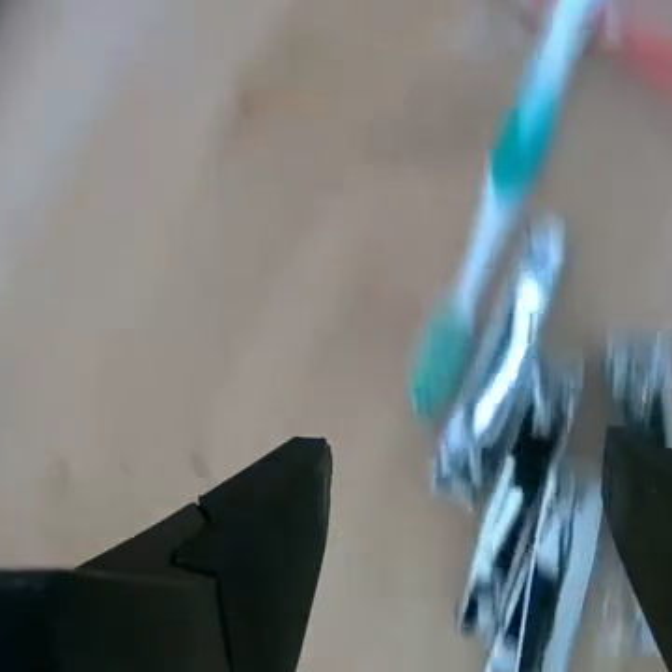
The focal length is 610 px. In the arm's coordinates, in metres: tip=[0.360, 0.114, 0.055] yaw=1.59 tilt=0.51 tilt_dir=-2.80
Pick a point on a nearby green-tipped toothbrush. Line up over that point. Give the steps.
Nearby green-tipped toothbrush: pixel (506, 187)
Spot straight below the gripper: (482, 439)
Error right in the picture ≈ 0.008 m
Error up in the picture ≈ 0.069 m
Picture right, in the arm's axes = (cos(yaw), sin(yaw)) = (cos(1.59), sin(1.59)) = (-0.019, 1.000)
Picture up, in the arm's axes = (-sin(yaw), cos(yaw)) = (-1.000, -0.019)
Move = error right × picture right + error up × picture up = 0.008 × (-0.019, 1.000) + 0.069 × (-1.000, -0.019) = (-0.069, 0.007) m
Goal = tip + move = (0.360, 0.114) + (-0.069, 0.007) = (0.291, 0.121) m
Length of the move = √((-0.069)² + 0.007²) = 0.069 m
Lined up to begin with (within 0.02 m)? 0.069 ≥ 0.02, so no
